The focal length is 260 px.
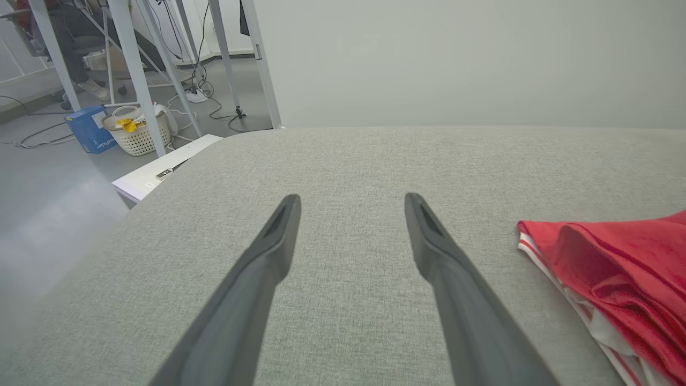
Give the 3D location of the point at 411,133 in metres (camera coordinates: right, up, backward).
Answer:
(0.099, 0.074, -0.371)

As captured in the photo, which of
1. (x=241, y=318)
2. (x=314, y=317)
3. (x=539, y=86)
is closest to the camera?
(x=241, y=318)

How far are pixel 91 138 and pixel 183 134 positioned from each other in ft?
1.385

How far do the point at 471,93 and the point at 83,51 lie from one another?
2.803 meters

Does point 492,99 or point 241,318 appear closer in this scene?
point 241,318

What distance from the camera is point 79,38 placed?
6.170ft

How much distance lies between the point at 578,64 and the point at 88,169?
71.89 inches

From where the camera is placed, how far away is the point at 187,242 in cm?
24.6

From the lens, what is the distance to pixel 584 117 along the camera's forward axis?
1.677 ft

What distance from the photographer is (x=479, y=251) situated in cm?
20.2

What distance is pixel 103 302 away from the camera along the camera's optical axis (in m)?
0.203

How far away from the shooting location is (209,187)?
0.312 metres

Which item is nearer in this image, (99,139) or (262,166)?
(262,166)

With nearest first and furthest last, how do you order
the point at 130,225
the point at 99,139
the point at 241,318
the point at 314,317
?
the point at 241,318, the point at 314,317, the point at 130,225, the point at 99,139

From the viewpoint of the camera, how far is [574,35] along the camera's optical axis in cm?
43.6

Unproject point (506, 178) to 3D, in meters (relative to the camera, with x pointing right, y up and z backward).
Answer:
(0.172, 0.007, -0.269)

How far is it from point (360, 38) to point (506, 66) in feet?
0.918

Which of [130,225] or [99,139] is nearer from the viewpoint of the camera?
[130,225]

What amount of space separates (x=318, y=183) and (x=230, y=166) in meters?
0.137

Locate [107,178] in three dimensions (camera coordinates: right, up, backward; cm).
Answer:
(-104.1, 3.2, -112.7)

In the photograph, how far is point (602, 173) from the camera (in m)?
0.262

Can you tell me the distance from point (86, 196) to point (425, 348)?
55.60 inches

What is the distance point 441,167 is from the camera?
0.295 meters
